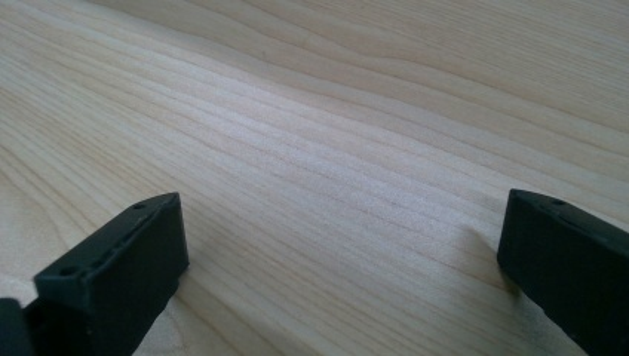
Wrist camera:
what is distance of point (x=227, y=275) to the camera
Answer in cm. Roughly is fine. 10 centimeters.
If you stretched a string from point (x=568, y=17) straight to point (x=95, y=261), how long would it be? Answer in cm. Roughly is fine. 20 centimeters.
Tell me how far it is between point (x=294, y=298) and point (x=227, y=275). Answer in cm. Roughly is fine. 2 centimeters.
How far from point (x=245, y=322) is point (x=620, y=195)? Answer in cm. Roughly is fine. 13 centimeters.
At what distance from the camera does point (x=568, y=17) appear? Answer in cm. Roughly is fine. 14 centimeters.
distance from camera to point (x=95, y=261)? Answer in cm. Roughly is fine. 5 centimeters.
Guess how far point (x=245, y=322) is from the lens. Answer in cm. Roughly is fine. 9 centimeters.
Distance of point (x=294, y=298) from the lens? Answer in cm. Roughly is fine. 9 centimeters.
